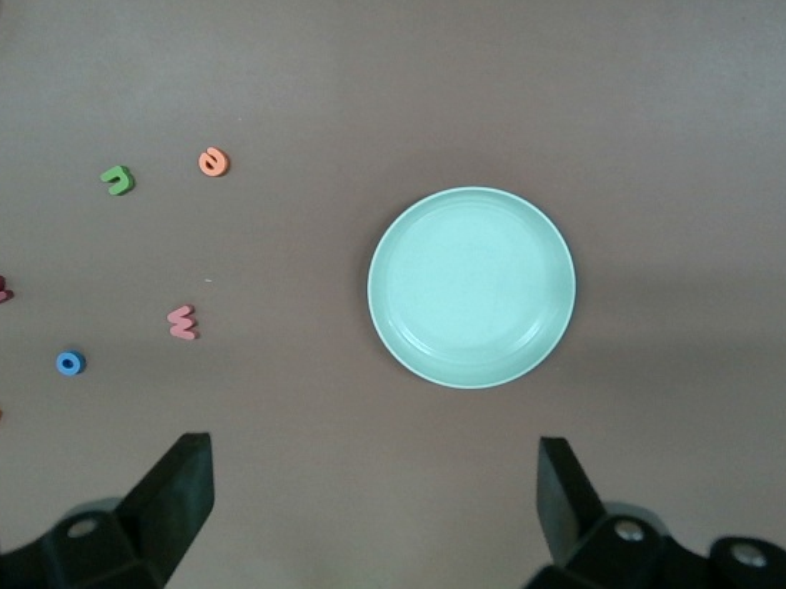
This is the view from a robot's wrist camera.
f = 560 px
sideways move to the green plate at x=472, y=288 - right 7 cm
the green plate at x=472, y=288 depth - 55 cm
